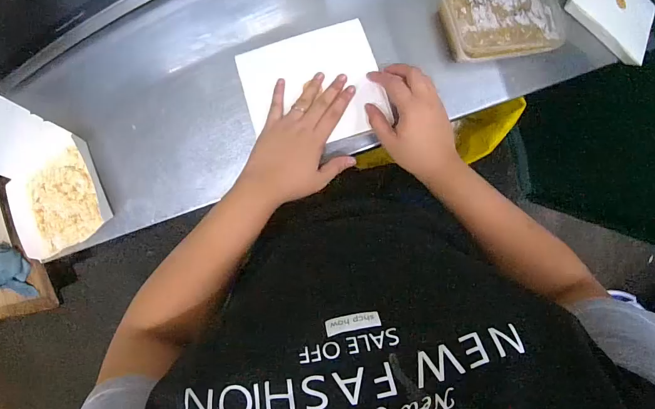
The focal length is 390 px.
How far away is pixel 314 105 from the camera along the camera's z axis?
17.60 inches

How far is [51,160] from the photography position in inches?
19.15

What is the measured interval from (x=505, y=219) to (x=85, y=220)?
56.5cm

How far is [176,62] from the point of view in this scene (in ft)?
1.635

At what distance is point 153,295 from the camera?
0.353 m

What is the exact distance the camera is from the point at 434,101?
0.421m

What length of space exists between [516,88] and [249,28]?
1.311ft

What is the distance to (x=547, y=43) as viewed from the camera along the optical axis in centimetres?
42.2

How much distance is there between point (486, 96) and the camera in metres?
0.498

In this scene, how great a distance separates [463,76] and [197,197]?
0.422 metres

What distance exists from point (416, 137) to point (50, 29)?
55.6 centimetres

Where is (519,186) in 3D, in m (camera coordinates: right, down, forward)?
(0.718, -0.053, 1.309)

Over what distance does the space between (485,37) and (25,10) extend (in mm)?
690

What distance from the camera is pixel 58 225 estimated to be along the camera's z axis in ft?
1.648

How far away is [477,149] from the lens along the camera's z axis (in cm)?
78.8

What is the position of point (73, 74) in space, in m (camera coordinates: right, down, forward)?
(-0.404, -0.199, 0.489)

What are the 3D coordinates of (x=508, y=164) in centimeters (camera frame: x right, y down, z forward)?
(69.4, -14.3, 135.7)

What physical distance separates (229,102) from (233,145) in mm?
60
